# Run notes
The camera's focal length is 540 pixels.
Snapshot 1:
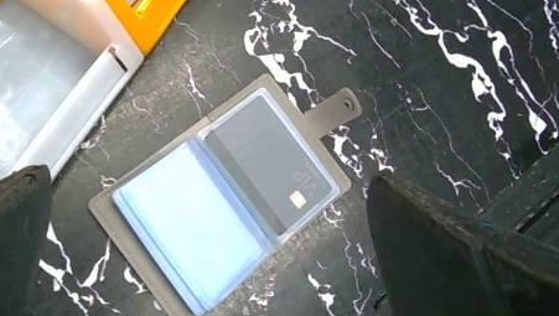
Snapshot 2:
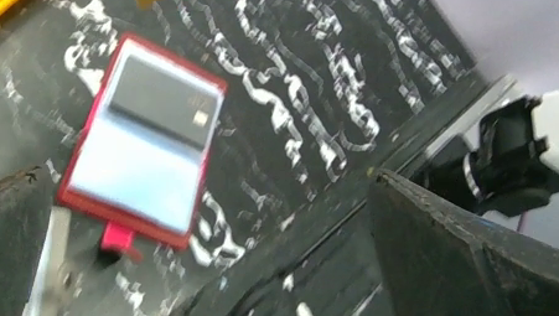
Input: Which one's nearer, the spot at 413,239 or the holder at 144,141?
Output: the spot at 413,239
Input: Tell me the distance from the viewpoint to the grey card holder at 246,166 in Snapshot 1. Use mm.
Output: 369 millimetres
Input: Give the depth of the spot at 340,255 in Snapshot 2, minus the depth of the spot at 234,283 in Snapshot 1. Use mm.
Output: 156 millimetres
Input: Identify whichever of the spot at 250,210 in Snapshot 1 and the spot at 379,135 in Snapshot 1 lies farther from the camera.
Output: the spot at 379,135 in Snapshot 1
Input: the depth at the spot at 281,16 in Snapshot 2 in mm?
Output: 571 millimetres
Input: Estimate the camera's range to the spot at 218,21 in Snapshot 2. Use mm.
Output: 514 millimetres
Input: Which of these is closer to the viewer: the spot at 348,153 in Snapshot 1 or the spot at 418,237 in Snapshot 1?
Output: the spot at 418,237 in Snapshot 1
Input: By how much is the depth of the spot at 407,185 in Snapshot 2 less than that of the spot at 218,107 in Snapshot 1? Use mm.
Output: 246 millimetres
